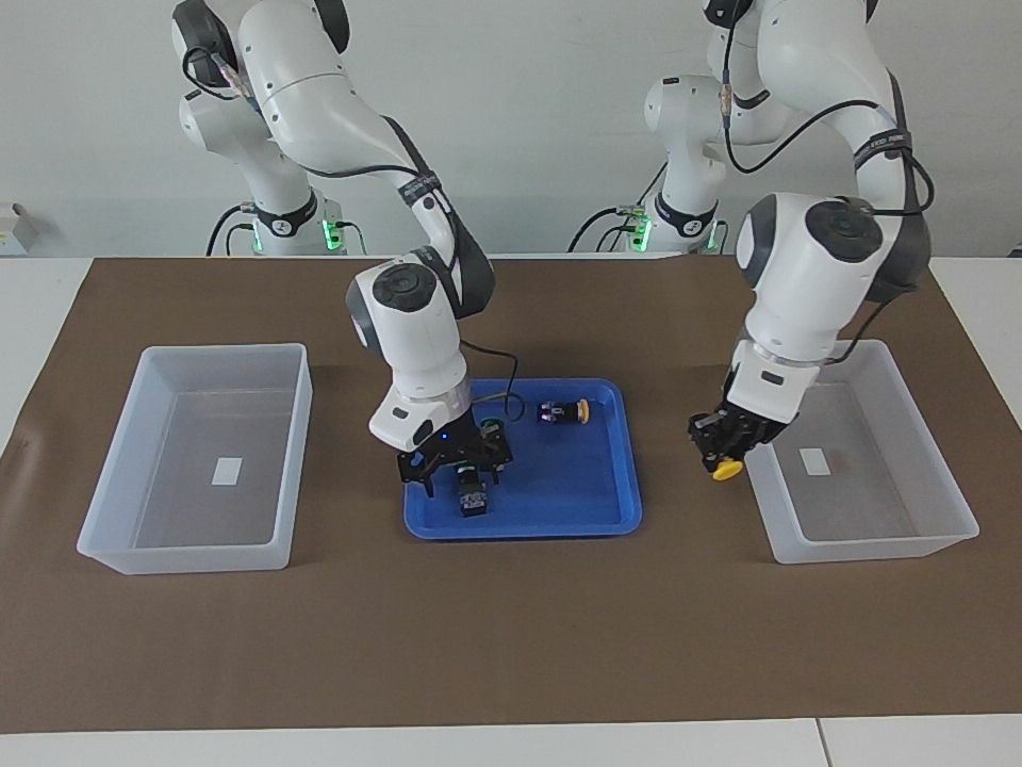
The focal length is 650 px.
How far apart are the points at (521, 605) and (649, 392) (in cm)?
41.2
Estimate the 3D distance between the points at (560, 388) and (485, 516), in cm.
24.5
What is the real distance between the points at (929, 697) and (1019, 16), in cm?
161.9
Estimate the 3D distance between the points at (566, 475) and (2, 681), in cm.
76.3
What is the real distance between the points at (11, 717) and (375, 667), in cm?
42.7
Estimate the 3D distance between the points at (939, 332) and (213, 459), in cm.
123.9
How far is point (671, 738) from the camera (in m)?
0.78
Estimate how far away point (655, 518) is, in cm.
93.9
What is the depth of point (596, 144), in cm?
177.6
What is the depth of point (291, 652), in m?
0.82
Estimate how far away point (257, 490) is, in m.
0.95
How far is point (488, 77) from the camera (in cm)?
161.8
